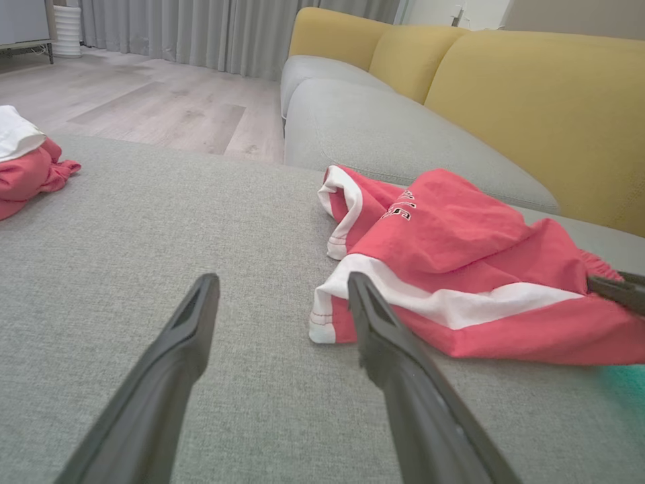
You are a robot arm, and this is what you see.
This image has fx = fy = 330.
- In this picture, how far from the camera is pixel (265, 137), in feet? Format: JSON
- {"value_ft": 5.8}
- How far does pixel (97, 54) lie from the point of view of this shot, in feet? Format: JSON
- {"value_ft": 9.2}
- What's the distance to pixel (575, 378) from the camera position, in feet? Format: JSON
- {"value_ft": 0.7}
- I'd like the distance from the camera to pixel (166, 124). Answer in feet. Format: JSON
- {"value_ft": 5.3}
- Measure the straight-line distance from pixel (518, 54) to pixel (265, 137). Answer in feet. Format: JSON
- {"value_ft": 3.7}
